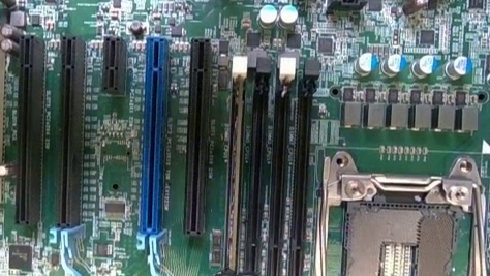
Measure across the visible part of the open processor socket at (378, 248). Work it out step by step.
True span ≈ 7.6 cm
Edges: (315, 246), (485, 254)
Apparent span = √((485 − 315)² + (254 − 246)²) = 170 px
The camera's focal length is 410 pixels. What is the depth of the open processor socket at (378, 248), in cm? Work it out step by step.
Distance = focal length × true span / apparent span = 410 × 7.6 / 170 = 18.3 cm
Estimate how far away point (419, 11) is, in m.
0.185
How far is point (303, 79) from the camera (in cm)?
17.7
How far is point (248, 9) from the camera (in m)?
0.191
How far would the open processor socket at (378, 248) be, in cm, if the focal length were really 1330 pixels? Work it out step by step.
Distance = focal length × true span / apparent span = 1330 × 7.6 / 170 = 59.5 cm
